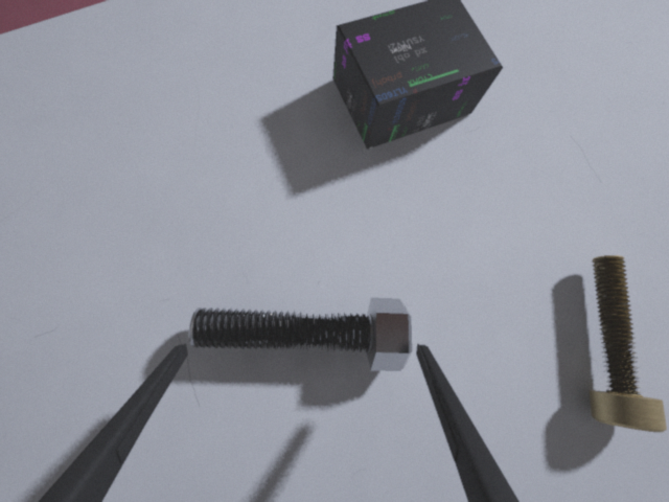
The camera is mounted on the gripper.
[request] Should you shift left or right to be lined up with the box @ (x=412, y=69)?
[reply] Right
[request] Is the target, the bolt @ (x=619, y=343), left or right of where the fingers are?
[reply] Right
[request] how far to strafe and how far to raise or lower to aim at the spot at pixel (x=101, y=257)
[reply] 93mm to the left / 15mm up
[request] In the picture from the camera on the wrist, what's the up/down difference between the box @ (x=412, y=69) and the gripper's direction line?
[reply] 93mm up
[request] Lateral offset direction of the spot at pixel (x=625, y=101) relative to the TCP: left or right?
[reply] Right
